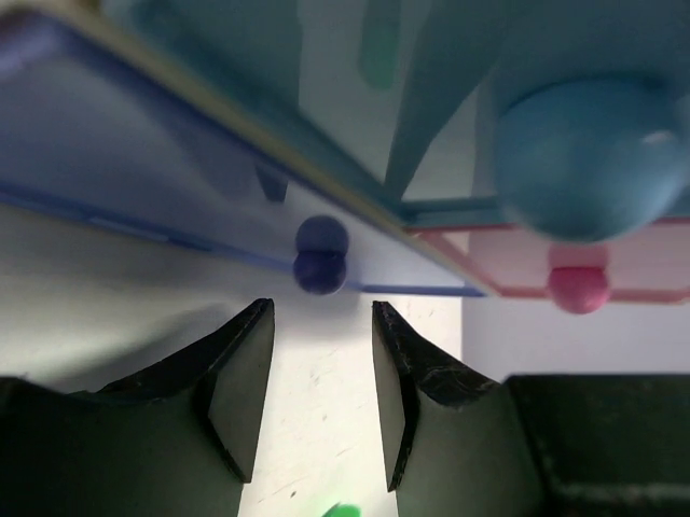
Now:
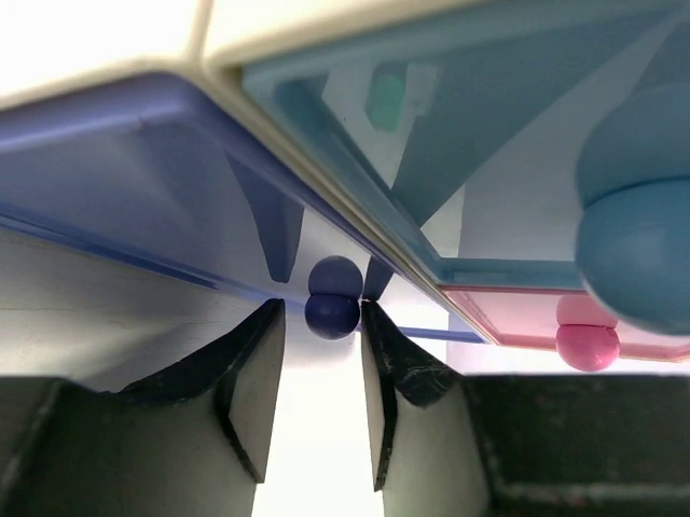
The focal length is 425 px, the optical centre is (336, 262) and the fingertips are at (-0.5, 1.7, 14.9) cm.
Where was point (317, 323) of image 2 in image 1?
[308, 283]
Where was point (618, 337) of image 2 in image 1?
[609, 279]
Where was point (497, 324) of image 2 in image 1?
[490, 277]
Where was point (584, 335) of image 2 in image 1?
[575, 279]
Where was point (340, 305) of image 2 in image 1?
[329, 264]
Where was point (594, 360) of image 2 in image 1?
[584, 303]
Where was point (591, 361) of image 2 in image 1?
[581, 305]
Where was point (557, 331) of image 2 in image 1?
[549, 276]
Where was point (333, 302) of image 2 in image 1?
[322, 262]
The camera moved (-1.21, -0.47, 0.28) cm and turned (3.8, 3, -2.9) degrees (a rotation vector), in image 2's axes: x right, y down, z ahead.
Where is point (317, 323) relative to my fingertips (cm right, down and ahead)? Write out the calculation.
Match in image 1: (308, 283)
Lens distortion: small
With the camera's turn undone = (308, 283) rotated by (-3.8, -3, 2.9) degrees = (284, 310)
Parallax in x = 284 − 317 = -33 px
Pixels from centre = 284 − 336 = -52 px
Depth = (focal length × move right − pixels from centre × move ahead) / parallax = (425 × (-1.21) − (-52) × 0.28) / (-33) = (-514.25 − (-14.56)) / (-33) = -499.69 / (-33) = 15.1 cm
Right of the camera = (x − centre x) × depth / focal length = (317 − 336) × 15.1 / 425 = -0.7 cm
Down from the camera = (y − centre y) × depth / focal length = (323 − 262) × 15.1 / 425 = 2.2 cm
From the fingertips = (right, down, depth) − fingertips = (-0.7, 2.2, 15.1) − (-0.5, 1.7, 14.9) = (-0.2, 0.5, 0.2) cm
Is that point where the fingertips would close? yes
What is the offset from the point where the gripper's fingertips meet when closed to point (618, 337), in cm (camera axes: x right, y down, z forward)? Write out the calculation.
Match in image 1: (609, 279)
Lens distortion: small
With the camera's turn undone = (609, 279) rotated by (-3.8, -3, 2.9) degrees = (578, 319)
Parallax in x = 578 − 618 = -40 px
Pixels from centre = 578 − 336 = 242 px
Depth = (focal length × move right − pixels from centre × move ahead) / parallax = (425 × (-1.21) − 242 × 0.28) / (-40) = (-514.25 − 67.76) / (-40) = -582.01 / (-40) = 14.6 cm
Right of the camera = (x − centre x) × depth / focal length = (618 − 336) × 14.6 / 425 = 9.7 cm
Down from the camera = (y − centre y) × depth / focal length = (337 − 262) × 14.6 / 425 = 2.6 cm
From the fingertips = (right, down, depth) − fingertips = (9.7, 2.6, 14.6) − (-0.5, 1.7, 14.9) = (10.2, 0.9, -0.3) cm
Is that point where the fingertips would close? no
